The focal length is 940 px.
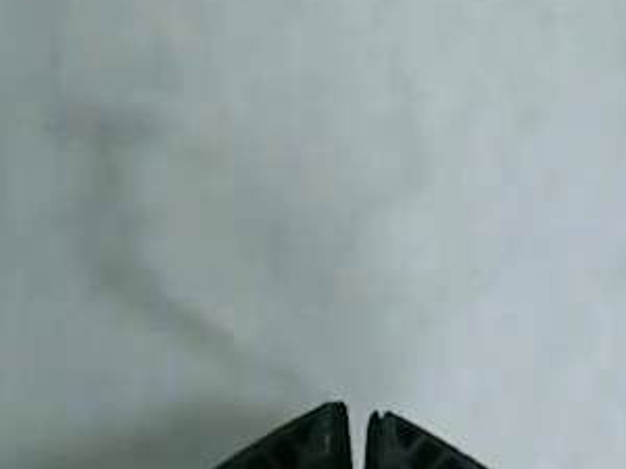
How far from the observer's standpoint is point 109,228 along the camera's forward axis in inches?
5.83

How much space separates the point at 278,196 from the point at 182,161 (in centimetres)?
1.5

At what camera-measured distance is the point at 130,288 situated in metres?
0.148

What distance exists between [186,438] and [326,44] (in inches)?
2.60

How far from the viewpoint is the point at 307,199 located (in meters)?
0.152

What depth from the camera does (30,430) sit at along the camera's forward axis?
0.475 feet

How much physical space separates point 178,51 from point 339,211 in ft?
0.112

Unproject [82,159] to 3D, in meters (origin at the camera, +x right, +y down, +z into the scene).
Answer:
(-0.034, -0.011, 0.148)

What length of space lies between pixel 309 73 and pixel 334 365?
0.153 feet

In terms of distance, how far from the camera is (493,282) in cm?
15.5

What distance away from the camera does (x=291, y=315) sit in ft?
0.493

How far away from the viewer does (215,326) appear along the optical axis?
14.9 cm

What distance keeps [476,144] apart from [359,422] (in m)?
0.050

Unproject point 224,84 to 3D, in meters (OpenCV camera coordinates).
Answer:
(-0.013, -0.023, 0.152)

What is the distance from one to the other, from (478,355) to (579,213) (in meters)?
0.030

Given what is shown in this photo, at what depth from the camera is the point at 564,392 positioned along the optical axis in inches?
6.12

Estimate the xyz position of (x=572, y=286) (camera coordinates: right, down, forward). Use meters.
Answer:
(0.044, 0.009, 0.157)

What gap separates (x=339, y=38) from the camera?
15.5cm
